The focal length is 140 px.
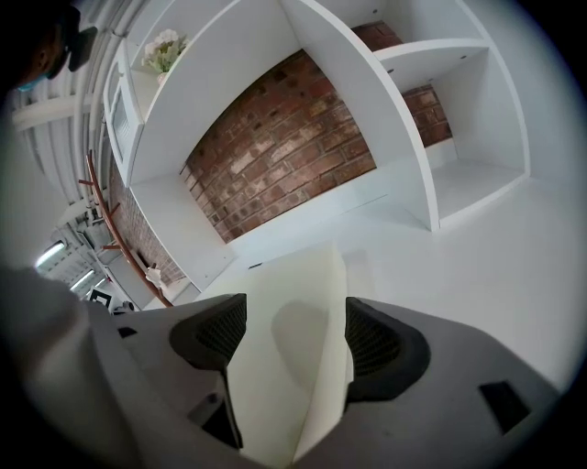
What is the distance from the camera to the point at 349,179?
435mm

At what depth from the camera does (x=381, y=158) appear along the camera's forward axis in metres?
0.268

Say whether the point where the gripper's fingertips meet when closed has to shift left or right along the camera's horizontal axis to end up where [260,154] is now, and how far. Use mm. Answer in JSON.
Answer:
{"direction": "left", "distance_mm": 116}

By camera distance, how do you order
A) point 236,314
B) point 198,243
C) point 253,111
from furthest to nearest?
1. point 198,243
2. point 253,111
3. point 236,314

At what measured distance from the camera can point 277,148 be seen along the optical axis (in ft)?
1.469

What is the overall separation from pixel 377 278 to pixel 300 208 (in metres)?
0.323

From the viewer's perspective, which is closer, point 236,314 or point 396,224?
point 236,314

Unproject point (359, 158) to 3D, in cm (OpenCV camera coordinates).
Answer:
(21.1, -23.7, 39.7)

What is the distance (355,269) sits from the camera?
211 mm

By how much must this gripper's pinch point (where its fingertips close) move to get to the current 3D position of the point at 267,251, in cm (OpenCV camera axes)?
(-8.8, 1.8, 38.1)

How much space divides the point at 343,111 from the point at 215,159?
537 mm

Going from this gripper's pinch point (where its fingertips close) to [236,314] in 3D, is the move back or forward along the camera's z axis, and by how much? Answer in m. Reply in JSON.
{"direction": "back", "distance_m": 0.031}

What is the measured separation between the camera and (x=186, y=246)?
18.68 inches

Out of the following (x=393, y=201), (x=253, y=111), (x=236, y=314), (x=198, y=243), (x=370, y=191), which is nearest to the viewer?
(x=236, y=314)

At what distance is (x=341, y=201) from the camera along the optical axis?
39.9 cm

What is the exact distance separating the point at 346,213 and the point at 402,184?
18.6 centimetres

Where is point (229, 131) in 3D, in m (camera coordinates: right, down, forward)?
(-0.253, -0.397, 0.449)

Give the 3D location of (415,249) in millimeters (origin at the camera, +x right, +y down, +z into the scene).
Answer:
(184, 27, 169)

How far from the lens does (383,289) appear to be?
15.5cm

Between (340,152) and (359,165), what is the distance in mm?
76

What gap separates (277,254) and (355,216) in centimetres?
25.2

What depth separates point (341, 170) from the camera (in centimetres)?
43.1

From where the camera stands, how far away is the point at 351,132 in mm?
365

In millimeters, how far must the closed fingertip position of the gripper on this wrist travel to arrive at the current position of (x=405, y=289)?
147

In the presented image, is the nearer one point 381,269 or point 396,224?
point 381,269

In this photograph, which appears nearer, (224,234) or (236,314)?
(236,314)

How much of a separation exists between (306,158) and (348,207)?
0.217m
